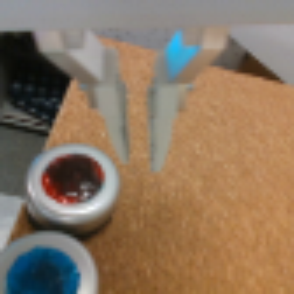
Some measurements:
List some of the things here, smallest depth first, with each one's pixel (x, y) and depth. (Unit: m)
- jar with blue contents: [43, 260]; 0.224 m
- silver jar with red contents: [71, 187]; 0.260 m

